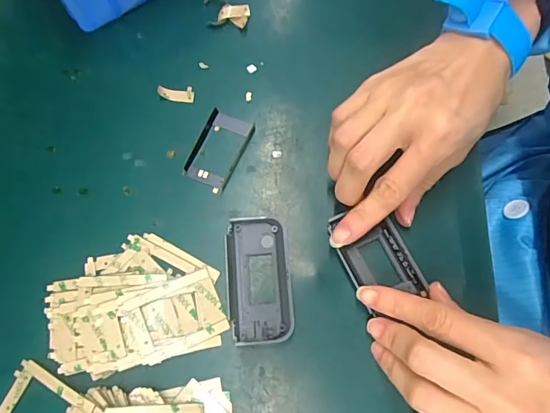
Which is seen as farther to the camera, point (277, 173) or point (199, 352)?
point (277, 173)

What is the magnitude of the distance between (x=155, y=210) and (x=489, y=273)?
21.4 centimetres

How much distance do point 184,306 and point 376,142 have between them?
0.484 feet

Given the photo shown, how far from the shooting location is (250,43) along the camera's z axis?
1.073 ft

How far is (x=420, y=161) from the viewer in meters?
0.242

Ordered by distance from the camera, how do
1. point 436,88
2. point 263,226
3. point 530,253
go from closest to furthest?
1. point 436,88
2. point 263,226
3. point 530,253

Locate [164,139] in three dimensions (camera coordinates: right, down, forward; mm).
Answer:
(-77, -46, 301)

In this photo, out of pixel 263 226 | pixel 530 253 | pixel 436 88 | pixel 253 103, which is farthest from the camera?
pixel 530 253

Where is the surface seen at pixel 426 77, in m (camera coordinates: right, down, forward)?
(0.088, -0.075, 0.252)

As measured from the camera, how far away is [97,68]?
1.051 feet

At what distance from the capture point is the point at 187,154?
0.296 meters

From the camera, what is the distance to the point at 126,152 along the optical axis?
0.980ft

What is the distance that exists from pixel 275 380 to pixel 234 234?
0.294 feet

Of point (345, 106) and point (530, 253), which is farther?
point (530, 253)

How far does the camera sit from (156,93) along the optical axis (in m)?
0.311

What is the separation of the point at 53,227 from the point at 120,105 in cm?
9.7

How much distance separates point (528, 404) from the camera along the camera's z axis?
0.193m

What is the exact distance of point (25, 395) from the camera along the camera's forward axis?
24.7 centimetres

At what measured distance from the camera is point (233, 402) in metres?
0.248

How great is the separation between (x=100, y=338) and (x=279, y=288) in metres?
0.108

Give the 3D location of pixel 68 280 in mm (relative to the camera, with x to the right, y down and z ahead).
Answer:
(-126, 45, 266)

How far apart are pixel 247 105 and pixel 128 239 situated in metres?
0.123

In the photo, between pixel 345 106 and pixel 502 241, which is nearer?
pixel 345 106
